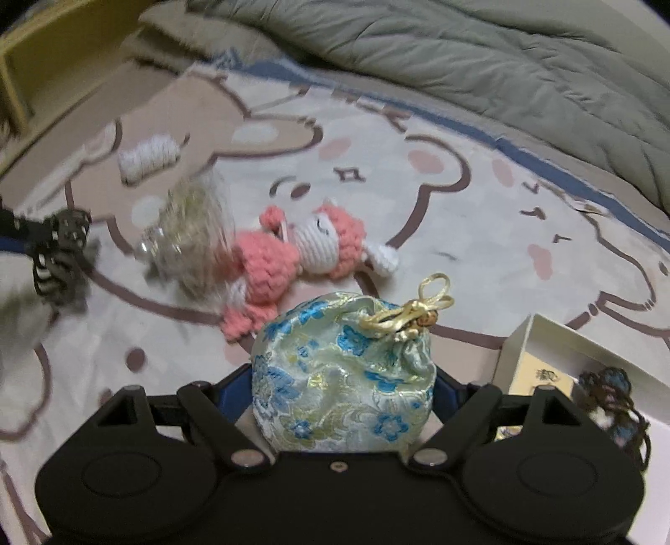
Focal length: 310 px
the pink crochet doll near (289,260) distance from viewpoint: 0.211 m.
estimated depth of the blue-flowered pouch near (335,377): 0.108 m.
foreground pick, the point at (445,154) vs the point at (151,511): The point at (151,511).
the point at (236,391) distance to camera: 0.110 m.
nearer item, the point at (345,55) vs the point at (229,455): The point at (229,455).
